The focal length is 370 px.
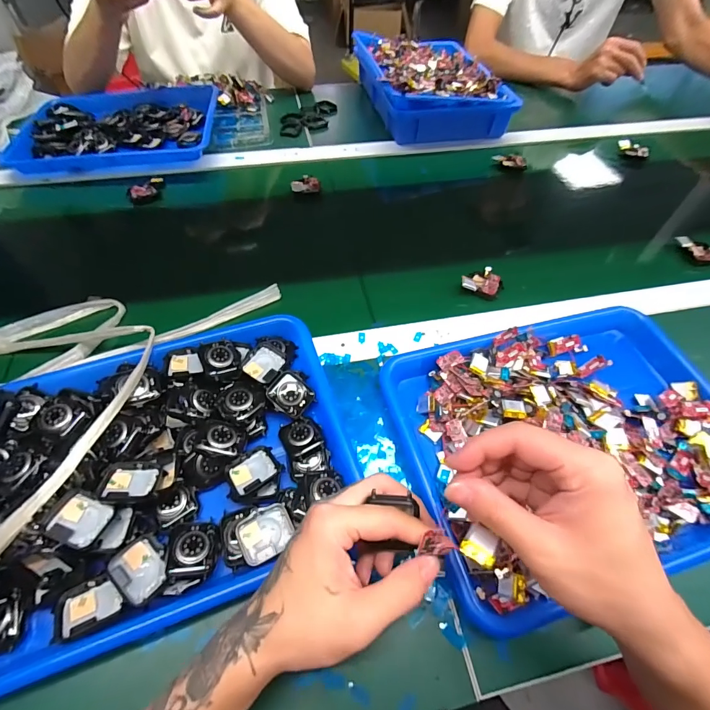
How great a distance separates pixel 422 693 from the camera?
27.1cm

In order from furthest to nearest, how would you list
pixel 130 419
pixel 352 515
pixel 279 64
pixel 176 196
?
pixel 279 64
pixel 176 196
pixel 130 419
pixel 352 515

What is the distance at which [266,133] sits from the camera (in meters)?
0.696

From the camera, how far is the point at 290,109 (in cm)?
75.8

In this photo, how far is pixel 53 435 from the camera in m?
0.333

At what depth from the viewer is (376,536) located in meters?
0.225

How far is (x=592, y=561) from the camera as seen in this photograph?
0.185 metres

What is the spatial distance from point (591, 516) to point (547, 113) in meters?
0.933

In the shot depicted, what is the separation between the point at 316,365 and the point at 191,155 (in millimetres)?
474

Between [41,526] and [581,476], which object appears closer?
[581,476]

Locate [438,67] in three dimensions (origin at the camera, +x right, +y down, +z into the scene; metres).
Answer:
(0.175, -0.604, 0.786)

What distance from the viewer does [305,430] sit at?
14.01 inches

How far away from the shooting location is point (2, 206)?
694mm

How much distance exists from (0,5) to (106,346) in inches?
96.63

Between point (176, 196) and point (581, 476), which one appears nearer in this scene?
point (581, 476)

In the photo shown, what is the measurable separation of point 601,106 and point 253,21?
0.999 m

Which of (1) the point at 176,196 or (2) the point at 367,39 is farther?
(2) the point at 367,39

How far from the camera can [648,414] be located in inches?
14.93

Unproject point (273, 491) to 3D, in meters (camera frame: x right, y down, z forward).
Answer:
(-0.072, 0.121, 0.331)

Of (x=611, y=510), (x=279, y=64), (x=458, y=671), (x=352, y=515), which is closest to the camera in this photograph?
(x=611, y=510)

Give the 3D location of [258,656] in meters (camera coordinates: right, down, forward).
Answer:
(-0.053, 0.164, 0.204)

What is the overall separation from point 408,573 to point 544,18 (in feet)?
4.088

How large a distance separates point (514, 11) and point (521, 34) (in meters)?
0.053
